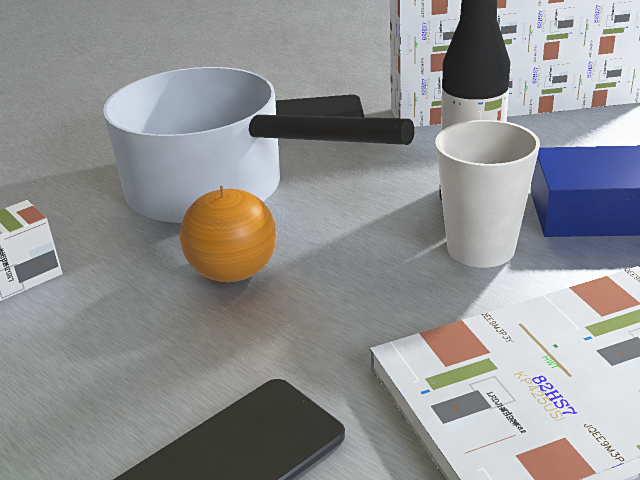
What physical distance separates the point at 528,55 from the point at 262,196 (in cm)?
34.8

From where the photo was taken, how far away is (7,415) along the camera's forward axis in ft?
1.918

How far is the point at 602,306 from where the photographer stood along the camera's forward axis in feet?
2.024

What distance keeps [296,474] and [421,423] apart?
0.286ft

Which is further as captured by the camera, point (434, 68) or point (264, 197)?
point (434, 68)

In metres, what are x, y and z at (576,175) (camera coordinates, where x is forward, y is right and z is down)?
(0.727, 0.229, -0.058)

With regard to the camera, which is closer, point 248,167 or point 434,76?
point 248,167

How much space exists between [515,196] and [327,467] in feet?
0.896

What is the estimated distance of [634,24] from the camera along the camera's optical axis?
35.77 inches

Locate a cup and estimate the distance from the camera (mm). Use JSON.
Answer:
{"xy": [484, 189], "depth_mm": 650}

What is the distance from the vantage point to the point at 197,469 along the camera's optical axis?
521 millimetres

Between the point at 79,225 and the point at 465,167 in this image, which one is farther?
the point at 79,225

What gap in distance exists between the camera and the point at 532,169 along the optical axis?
65.8 centimetres

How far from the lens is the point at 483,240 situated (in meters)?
0.683

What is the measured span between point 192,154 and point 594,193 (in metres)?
0.362

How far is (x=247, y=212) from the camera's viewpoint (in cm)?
66.9

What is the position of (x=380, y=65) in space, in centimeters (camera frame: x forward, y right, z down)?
(111.3, 8.3, -23.9)

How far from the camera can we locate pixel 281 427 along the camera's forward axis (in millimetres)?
548
